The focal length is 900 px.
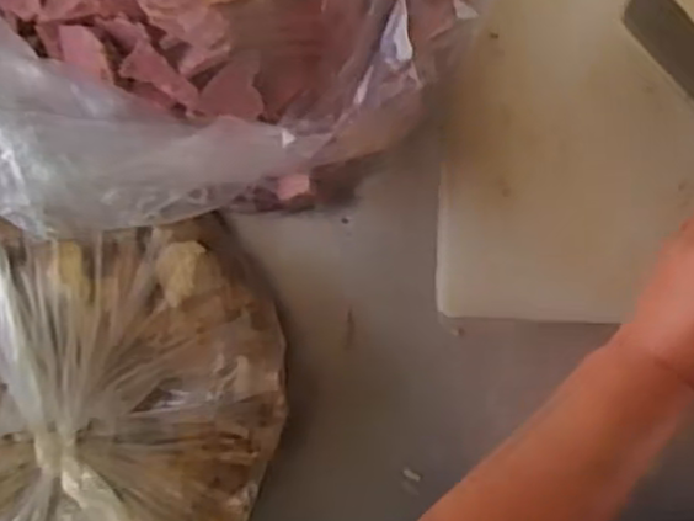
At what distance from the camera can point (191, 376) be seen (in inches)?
21.44

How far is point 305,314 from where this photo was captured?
0.604 metres

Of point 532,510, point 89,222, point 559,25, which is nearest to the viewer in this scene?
point 532,510

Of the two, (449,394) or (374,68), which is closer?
(374,68)

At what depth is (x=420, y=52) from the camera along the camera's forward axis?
0.482 m

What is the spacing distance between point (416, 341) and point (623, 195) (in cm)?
15.8

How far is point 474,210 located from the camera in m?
0.541

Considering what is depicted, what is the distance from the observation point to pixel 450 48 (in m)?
0.491

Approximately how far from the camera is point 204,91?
530 mm

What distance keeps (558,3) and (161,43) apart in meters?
0.218

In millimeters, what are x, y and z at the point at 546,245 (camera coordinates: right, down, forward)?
(119, -10, 527)

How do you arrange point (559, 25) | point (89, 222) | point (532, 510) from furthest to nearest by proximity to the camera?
point (559, 25) > point (89, 222) > point (532, 510)

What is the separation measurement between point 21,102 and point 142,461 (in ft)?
0.643

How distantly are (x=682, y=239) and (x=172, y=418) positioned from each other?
0.986 ft

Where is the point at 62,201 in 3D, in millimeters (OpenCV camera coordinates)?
(-123, -25, 461)

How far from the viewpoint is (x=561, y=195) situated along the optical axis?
53.1 cm

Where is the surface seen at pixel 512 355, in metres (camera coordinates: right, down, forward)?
(0.103, 0.058, 0.549)

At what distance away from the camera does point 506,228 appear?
53.4 centimetres

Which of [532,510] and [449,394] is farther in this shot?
[449,394]

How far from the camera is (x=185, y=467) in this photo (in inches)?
21.25

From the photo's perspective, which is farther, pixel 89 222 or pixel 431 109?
pixel 431 109

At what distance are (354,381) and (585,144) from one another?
8.20 inches
